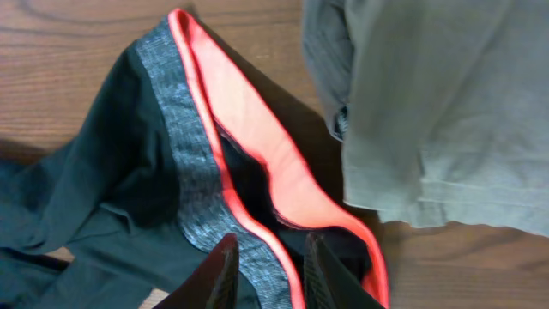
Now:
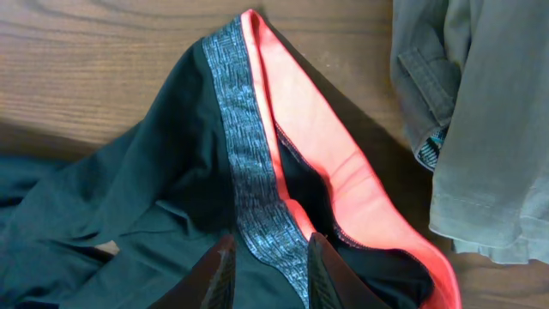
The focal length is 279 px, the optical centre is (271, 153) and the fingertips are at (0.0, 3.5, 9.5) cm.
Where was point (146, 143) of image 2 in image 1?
[84, 148]
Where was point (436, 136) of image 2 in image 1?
[342, 112]
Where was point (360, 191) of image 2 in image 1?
[290, 174]
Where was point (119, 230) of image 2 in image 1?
[66, 236]
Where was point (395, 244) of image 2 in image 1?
[330, 221]
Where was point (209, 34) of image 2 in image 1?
[141, 36]
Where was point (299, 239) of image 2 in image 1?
[235, 226]
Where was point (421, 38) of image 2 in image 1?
[325, 21]
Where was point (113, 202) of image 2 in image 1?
[56, 209]
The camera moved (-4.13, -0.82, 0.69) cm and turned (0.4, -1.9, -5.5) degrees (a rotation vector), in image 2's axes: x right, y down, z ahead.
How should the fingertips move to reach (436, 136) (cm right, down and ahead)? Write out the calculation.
Same point in image 1: (342, 112)
Lens distortion: small
With the camera's turn undone = (342, 112) rotated by (-0.4, 1.9, 5.5) degrees = (355, 121)
Shift in x = 355 - 436 = -81 px
Pixels from centre = 355 - 271 = 84 px
Depth = (focal length * move right - pixels from centre * move ahead) / shift = (279 * (-4.13) - 84 * 0.69) / (-81) = (-1152.27 - 57.96) / (-81) = -1210.23 / (-81) = 14.9 cm
Right of the camera = (x - centre x) * depth / focal length = (436 - 271) * 14.9 / 279 = 8.8 cm
Down from the camera = (y - centre y) * depth / focal length = (136 - 153) * 14.9 / 279 = -0.9 cm
Offset = (right, down, depth) - fingertips = (8.8, -0.9, 14.9) - (0.0, 3.5, 9.5) = (8.8, -4.4, 5.4) cm
If I closed now, would that point be between the fingertips? no
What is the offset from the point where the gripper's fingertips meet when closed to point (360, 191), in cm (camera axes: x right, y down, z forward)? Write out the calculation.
Same point in image 1: (290, 174)
Lens distortion: small
With the camera's turn undone = (290, 174) rotated by (-0.4, 1.9, 5.5) degrees = (297, 178)
Shift in x = 297 - 360 = -63 px
Pixels from centre = 297 - 271 = 26 px
Depth = (focal length * move right - pixels from centre * move ahead) / shift = (279 * (-4.13) - 26 * 0.69) / (-63) = (-1152.27 - 17.94) / (-63) = -1170.21 / (-63) = 18.6 cm
Right of the camera = (x - centre x) * depth / focal length = (360 - 271) * 18.6 / 279 = 5.9 cm
Down from the camera = (y - centre y) * depth / focal length = (191 - 153) * 18.6 / 279 = 2.5 cm
Offset = (right, down, depth) - fingertips = (5.9, 2.5, 18.6) - (0.0, 3.5, 9.5) = (5.9, -1.0, 9.1) cm
If I closed now, would that point be between the fingertips? no
